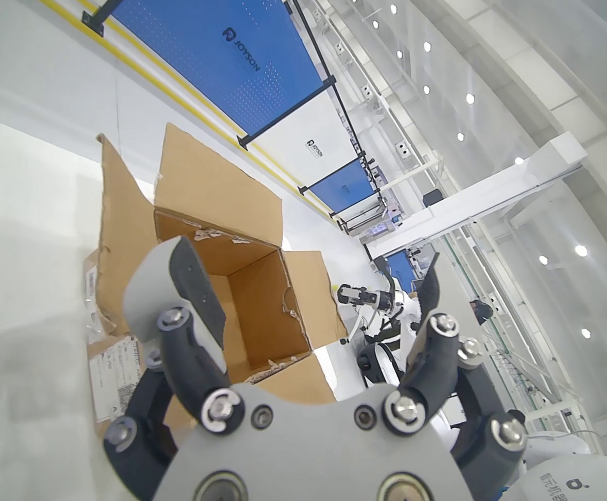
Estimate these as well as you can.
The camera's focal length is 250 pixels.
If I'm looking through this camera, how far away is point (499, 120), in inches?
Measured from the camera, point (499, 120) is 216.8 inches away.
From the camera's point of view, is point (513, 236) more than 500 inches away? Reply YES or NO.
NO
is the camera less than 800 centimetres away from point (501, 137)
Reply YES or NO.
YES
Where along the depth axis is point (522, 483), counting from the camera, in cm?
In this image, the depth of point (522, 483) is roughly 28.6 centimetres.
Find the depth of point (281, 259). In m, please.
The depth of point (281, 259) is 0.573 metres.
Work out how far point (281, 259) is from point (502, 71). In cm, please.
Straight-line distance, point (281, 259) to point (502, 71): 765.5 centimetres.
